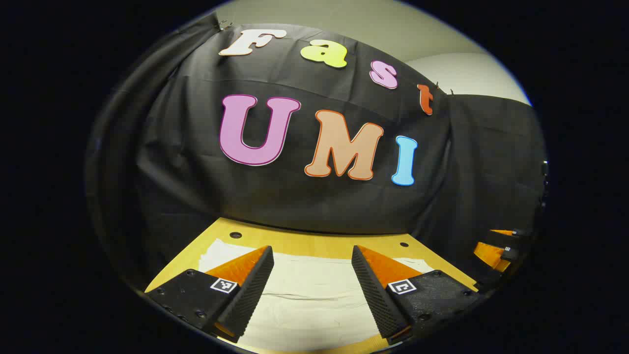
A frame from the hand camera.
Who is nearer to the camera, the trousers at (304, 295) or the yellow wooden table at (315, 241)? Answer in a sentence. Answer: Comparing how far the trousers at (304, 295) and the yellow wooden table at (315, 241) are from the camera, the nearer is the trousers.
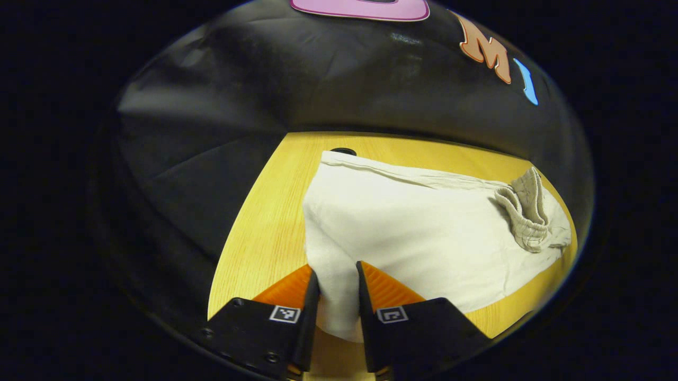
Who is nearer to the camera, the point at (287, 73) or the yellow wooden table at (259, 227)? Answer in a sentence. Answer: Comparing how far the point at (287, 73) and the yellow wooden table at (259, 227) are from the camera, the nearer is the yellow wooden table at (259, 227).
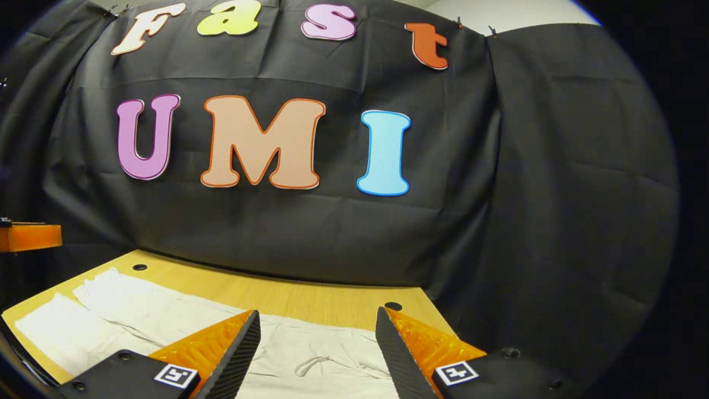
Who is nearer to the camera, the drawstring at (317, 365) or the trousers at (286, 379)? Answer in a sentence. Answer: Comparing how far the drawstring at (317, 365) and the trousers at (286, 379) are from the camera, the nearer is the trousers.
